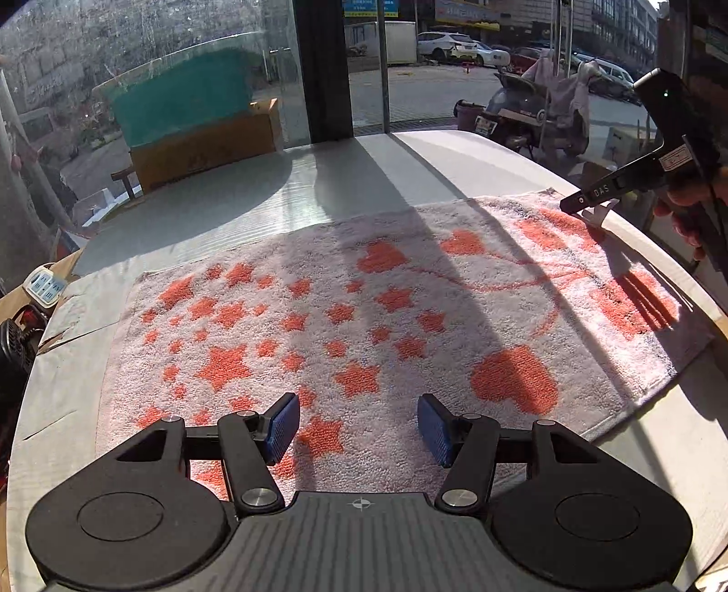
Q1. please estimate depth for point (439,57)
(in centimetres) No need to be exact.
A1. 448cm

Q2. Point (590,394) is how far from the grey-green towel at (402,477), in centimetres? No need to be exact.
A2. not in view

Q3. What is the true 3D distance from point (210,476) to the pink terry towel at (364,319), in centimetres? No need to be exact.
A3. 14cm

Q4. please estimate depth for point (124,205)
(in centimetres) No need to be exact.
A4. 44cm

